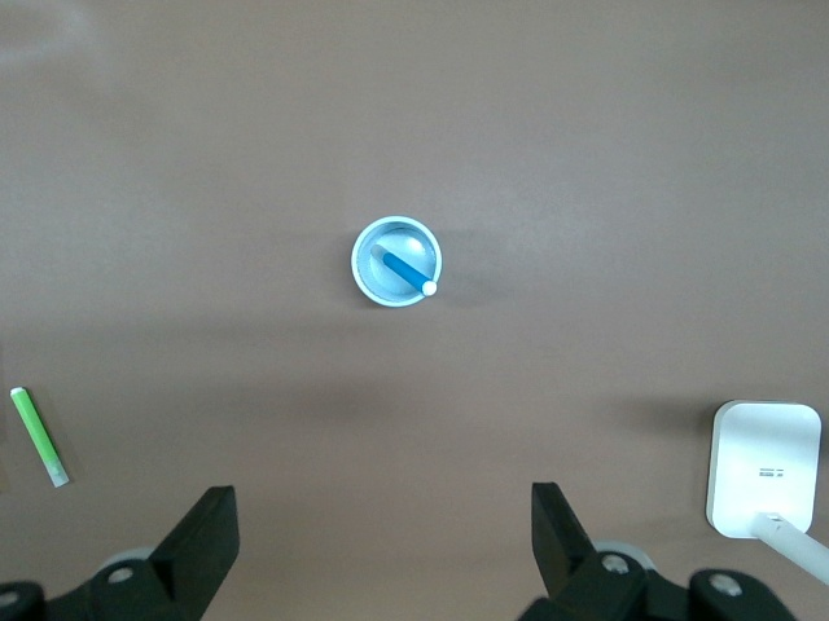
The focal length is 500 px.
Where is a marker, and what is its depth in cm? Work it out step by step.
Position in the image: (21, 397)
Endpoints: (16, 388), (63, 484)
Size in pixels = sqrt((63 - 16)^2 + (484 - 388)^2) = 107 px
True size ≈ 13.0 cm
Distance from the camera = focal length * true size / size in pixels = 500 * 13.0 / 107 = 60.7 cm
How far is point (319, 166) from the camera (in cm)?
58.6
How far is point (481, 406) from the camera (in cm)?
60.9
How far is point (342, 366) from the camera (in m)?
0.61
